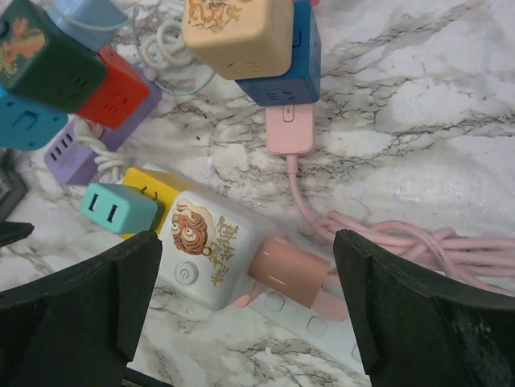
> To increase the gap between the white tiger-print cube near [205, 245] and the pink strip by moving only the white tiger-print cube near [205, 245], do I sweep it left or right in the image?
left
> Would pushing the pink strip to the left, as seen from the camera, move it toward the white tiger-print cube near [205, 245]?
yes
